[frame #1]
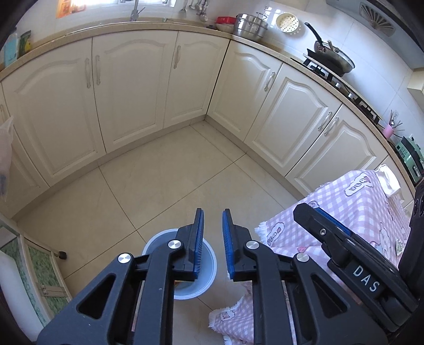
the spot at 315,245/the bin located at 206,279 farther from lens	The bin located at 206,279
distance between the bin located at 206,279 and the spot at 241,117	102.4 centimeters
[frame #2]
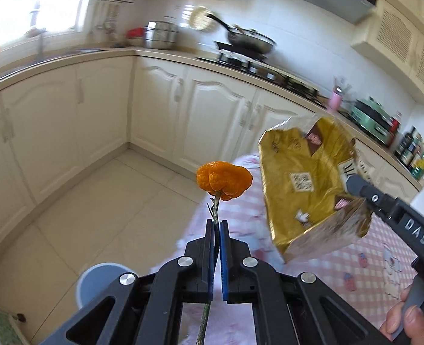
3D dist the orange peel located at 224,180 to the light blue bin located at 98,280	67.7 centimeters
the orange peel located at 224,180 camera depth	12.3 centimeters
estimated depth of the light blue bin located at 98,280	49.7 centimeters
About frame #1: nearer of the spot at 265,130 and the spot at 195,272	The spot at 195,272
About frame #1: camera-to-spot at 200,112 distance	125.5 centimeters
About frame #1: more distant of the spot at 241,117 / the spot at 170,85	The spot at 241,117
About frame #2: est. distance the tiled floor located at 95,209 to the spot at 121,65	86.7 centimeters
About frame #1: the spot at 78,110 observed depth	51.0 centimeters
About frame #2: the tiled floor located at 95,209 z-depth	91.1 centimeters
